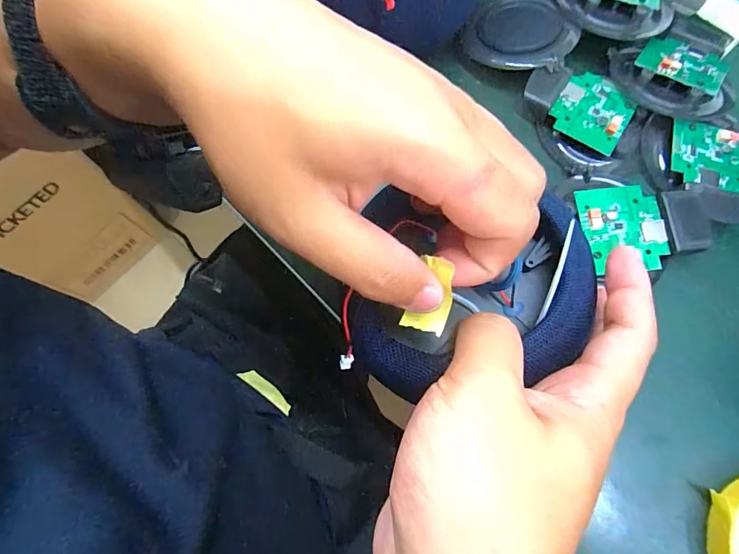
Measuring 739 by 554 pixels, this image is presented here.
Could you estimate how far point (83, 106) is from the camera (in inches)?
7.62

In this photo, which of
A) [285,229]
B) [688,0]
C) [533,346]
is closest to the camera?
[285,229]

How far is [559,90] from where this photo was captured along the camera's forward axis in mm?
313

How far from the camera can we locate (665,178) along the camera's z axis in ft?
0.988

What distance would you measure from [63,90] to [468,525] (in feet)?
0.750

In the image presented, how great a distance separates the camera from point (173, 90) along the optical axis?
0.141 meters

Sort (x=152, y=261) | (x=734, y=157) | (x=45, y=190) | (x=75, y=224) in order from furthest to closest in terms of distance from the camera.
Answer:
1. (x=152, y=261)
2. (x=75, y=224)
3. (x=45, y=190)
4. (x=734, y=157)

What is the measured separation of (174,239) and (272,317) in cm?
84.0

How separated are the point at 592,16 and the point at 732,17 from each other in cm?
14.3

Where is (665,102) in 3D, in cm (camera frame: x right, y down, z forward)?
(21.6, -12.7, 30.0)

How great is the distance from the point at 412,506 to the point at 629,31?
363 mm

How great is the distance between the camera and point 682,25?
1.058 ft

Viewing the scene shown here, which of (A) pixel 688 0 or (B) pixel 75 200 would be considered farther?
(B) pixel 75 200

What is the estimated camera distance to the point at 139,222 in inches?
41.53

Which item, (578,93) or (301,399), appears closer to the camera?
(578,93)

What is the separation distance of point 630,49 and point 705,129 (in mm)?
90

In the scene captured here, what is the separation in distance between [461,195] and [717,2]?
39.7 cm

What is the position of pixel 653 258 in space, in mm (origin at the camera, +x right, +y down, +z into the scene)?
(187, -12, 271)

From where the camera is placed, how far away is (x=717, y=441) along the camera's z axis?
0.820 ft

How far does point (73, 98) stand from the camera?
0.622 feet

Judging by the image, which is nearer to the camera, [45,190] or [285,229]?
[285,229]

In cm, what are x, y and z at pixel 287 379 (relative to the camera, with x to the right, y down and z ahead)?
(-7.9, 10.0, 41.8)

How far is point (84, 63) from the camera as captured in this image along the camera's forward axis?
0.164 meters
